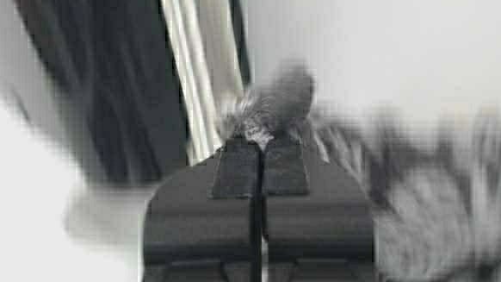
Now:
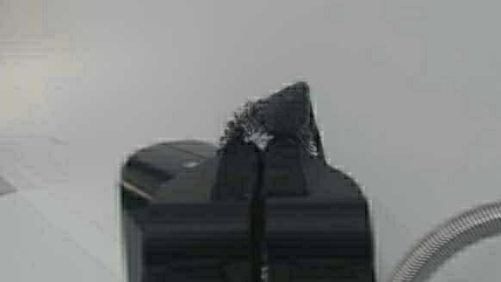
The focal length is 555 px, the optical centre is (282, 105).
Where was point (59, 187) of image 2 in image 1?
out of view
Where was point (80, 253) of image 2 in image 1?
out of view
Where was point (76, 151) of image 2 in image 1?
out of view
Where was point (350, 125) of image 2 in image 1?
out of view
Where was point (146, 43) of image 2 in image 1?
out of view
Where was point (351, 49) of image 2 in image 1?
out of view
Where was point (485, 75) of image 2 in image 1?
out of view
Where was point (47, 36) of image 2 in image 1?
out of view
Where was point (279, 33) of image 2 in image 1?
out of view
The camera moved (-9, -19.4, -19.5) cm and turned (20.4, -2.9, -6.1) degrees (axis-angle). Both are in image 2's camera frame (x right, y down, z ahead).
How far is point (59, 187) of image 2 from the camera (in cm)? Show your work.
Match in image 1: out of view, so can't triangulate
Depth ~ 141.1 cm
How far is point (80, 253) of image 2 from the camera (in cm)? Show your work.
Match in image 1: out of view, so can't triangulate
Depth ~ 135.3 cm
